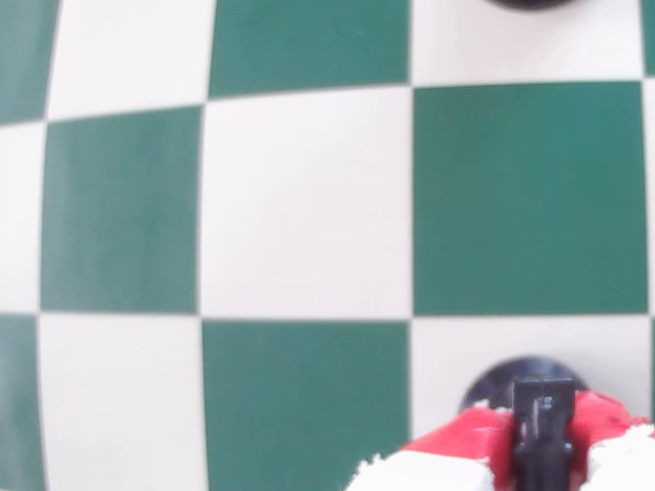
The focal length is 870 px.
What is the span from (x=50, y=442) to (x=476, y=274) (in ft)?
0.291

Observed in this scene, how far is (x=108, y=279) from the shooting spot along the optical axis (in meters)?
0.153

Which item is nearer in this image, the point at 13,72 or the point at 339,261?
the point at 339,261

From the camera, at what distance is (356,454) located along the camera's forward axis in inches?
5.36

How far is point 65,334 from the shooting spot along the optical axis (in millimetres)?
155

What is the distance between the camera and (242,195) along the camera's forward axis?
14.5 centimetres

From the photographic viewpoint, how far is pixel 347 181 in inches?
5.51

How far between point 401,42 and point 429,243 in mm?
34

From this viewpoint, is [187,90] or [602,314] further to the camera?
[187,90]

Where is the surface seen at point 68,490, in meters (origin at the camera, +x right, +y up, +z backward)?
(-0.053, -0.047, -0.153)

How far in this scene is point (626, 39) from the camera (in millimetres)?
128

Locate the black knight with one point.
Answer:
[538, 456]

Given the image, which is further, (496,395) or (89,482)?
(89,482)

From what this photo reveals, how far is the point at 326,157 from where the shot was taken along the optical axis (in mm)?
141

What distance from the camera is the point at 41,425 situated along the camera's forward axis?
6.14 inches

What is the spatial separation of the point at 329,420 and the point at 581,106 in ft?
0.211

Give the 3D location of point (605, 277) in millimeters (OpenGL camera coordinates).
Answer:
(42, -5, -126)
